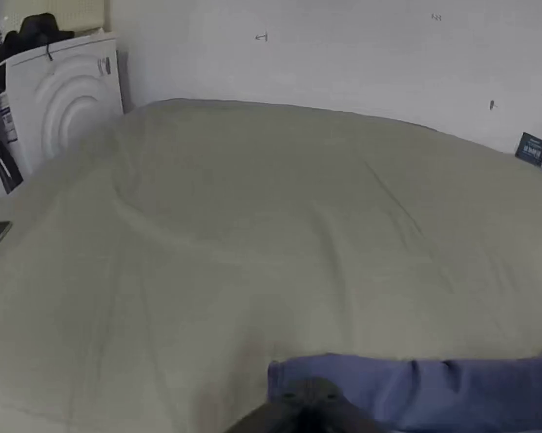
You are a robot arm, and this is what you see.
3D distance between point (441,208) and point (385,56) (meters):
0.809
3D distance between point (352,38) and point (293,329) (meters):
1.084
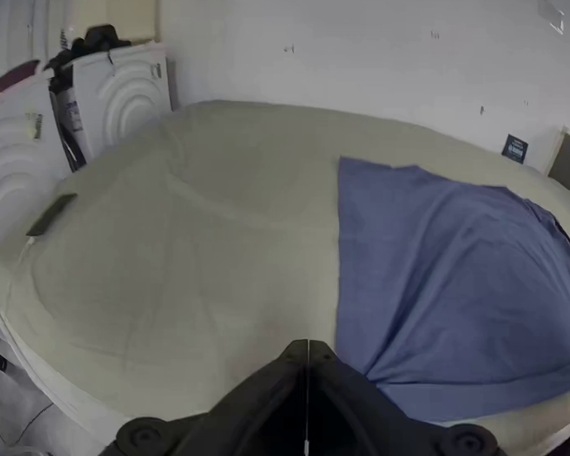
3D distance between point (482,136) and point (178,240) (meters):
1.408
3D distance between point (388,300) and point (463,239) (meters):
0.192
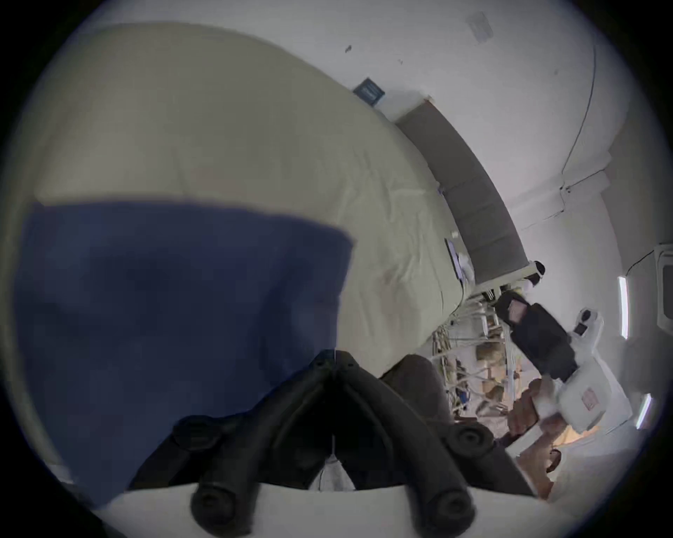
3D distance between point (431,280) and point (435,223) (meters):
0.296
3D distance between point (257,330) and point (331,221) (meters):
0.155
